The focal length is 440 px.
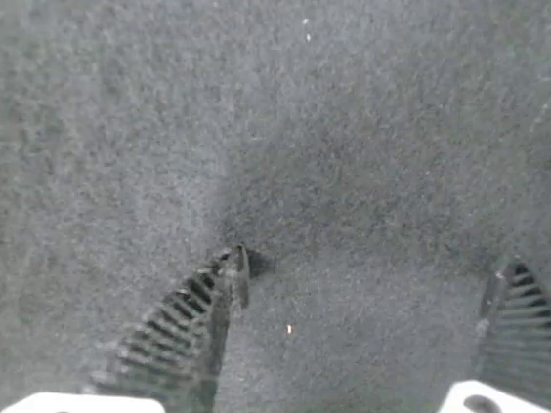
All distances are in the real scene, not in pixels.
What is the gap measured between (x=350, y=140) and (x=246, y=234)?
3.6 centimetres

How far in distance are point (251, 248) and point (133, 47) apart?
2.24 inches

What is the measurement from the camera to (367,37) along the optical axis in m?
0.098

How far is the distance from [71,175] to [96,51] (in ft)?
0.101

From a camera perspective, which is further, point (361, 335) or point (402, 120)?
point (361, 335)

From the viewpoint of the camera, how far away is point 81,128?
106 millimetres

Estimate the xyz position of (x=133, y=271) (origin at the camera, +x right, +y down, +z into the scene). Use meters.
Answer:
(-0.039, 0.018, 0.121)

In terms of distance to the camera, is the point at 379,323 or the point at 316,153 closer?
the point at 316,153

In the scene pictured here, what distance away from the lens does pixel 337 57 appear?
3.94 inches

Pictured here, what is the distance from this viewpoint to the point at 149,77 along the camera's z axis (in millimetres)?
101

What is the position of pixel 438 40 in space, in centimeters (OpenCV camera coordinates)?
(3.6, -3.7, 9.9)

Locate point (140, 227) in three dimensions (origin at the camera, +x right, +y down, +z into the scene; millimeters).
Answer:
(-35, 5, 116)

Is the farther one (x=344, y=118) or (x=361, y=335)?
(x=361, y=335)

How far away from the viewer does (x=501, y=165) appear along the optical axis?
11.1 centimetres

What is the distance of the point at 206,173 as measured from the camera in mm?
111

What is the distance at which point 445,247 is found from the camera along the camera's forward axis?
0.120 meters

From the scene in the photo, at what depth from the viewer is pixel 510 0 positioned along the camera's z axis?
9.6 cm

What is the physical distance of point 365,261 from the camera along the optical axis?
12.2 centimetres

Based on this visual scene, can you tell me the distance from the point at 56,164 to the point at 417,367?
0.384 ft

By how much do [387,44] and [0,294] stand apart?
120mm
